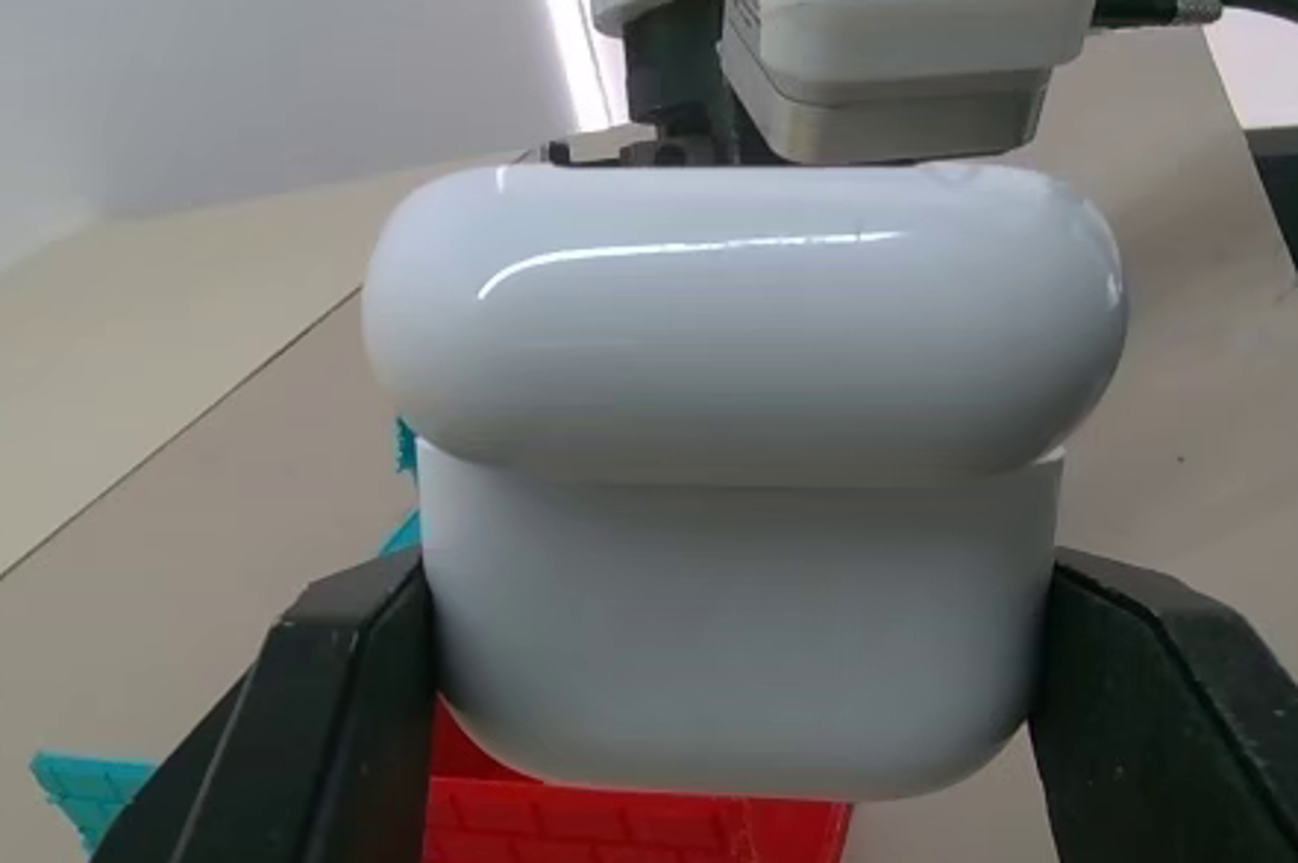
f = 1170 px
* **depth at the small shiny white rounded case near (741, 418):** 8 centimetres
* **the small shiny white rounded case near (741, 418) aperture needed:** 5 centimetres
